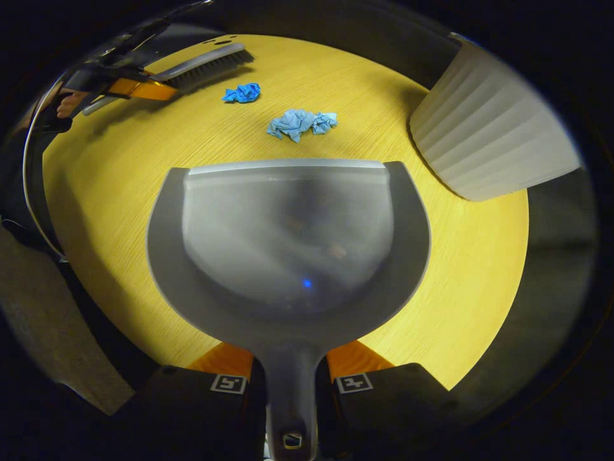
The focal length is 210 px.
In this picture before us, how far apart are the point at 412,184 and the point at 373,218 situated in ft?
0.162

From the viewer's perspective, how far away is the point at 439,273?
0.211 metres

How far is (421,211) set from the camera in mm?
149

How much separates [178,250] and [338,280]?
135 mm

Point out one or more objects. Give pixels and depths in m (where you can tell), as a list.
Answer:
- dustpan [288, 250]: 0.167 m
- table [471, 269]

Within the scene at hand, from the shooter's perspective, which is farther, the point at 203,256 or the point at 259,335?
the point at 203,256

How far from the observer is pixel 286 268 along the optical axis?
0.162 meters

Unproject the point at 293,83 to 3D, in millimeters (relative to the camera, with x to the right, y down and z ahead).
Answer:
(-14, -275, 255)

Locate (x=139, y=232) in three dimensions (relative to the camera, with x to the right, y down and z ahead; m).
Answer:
(-0.187, 0.001, 0.173)

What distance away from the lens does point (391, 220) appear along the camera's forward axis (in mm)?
174

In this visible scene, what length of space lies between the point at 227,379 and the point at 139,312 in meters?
0.182

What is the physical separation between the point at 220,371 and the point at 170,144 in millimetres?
281

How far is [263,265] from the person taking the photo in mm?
161

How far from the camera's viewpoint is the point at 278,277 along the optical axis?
6.28 inches

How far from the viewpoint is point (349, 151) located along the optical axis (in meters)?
0.230

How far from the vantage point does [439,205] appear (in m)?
0.233

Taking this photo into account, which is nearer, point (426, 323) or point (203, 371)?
point (203, 371)

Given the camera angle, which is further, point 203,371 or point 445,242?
point 445,242
